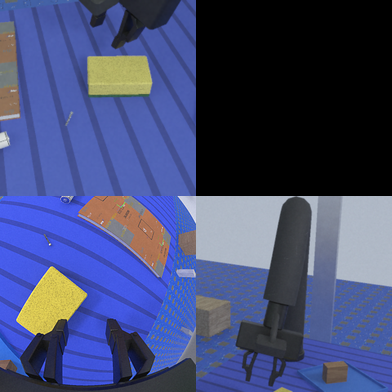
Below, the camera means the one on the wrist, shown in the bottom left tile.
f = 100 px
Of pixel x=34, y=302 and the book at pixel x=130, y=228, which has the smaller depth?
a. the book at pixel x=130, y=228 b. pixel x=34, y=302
b.
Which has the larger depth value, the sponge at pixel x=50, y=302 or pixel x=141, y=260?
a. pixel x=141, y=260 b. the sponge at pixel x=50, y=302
a.
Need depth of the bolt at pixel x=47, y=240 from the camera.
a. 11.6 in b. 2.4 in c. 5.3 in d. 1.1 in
c.
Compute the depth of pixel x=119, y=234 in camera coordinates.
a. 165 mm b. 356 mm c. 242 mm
a.
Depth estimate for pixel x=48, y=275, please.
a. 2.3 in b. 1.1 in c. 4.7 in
c.
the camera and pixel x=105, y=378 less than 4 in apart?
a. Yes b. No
b.
